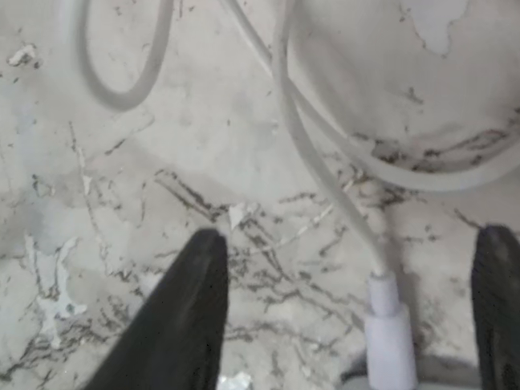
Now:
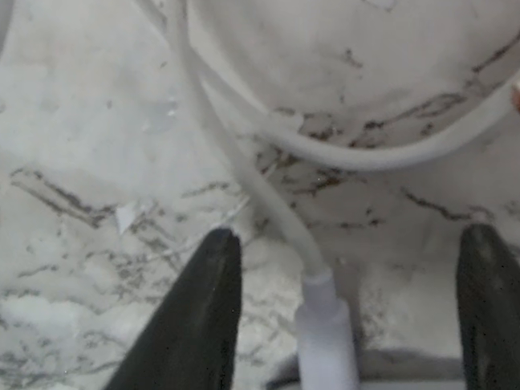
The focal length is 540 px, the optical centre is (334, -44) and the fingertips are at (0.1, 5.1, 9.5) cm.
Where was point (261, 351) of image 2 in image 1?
[337, 343]
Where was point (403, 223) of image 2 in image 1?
[456, 241]
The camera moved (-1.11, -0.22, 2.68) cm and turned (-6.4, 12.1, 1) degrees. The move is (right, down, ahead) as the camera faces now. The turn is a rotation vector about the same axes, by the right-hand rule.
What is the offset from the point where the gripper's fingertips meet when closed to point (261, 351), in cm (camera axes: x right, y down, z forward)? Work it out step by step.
In image 1: (337, 343)
Lens distortion: small
Without the rotation = (337, 343) rotated by (6.4, -12.1, -1) degrees = (231, 265)
Parallax in y = 265 − 351 = -86 px
Pixels from centre = 265 − (-44) = 309 px
Depth = (focal length × move down − pixels from centre × move ahead) ÷ parallax = (540 × (-0.22) − 309 × 2.68) ÷ (-86) = (-118.8 − 828.12) ÷ (-86) = -946.92 ÷ (-86) = 11.0 cm
Right of the camera ≈ -1.5 cm
Down from the camera ≈ 7.5 cm
Offset = (right, down, depth) − fingertips = (-1.5, 7.5, 11.0) − (0.1, 5.1, 9.5) = (-1.6, 2.4, 1.5) cm
Between the fingers? no
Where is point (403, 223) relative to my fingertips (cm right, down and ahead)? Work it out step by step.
In image 1: (456, 241)
Lens distortion: small
Without the rotation = (456, 241) rotated by (6.4, -12.1, -1) degrees = (341, 161)
Parallax in x = 341 − 403 = -62 px
Pixels from centre = 341 − 334 = 7 px
Depth = (focal length × move right − pixels from centre × move ahead) ÷ parallax = (540 × (-1.11) − 7 × 2.68) ÷ (-62) = (-599.4 − 18.76) ÷ (-62) = -618.16 ÷ (-62) = 10.0 cm
Right of the camera ≈ 1.3 cm
Down from the camera ≈ 4.6 cm
Offset = (right, down, depth) − fingertips = (1.3, 4.6, 10.0) − (0.1, 5.1, 9.5) = (1.2, -0.5, 0.5) cm
Between the fingers? maybe
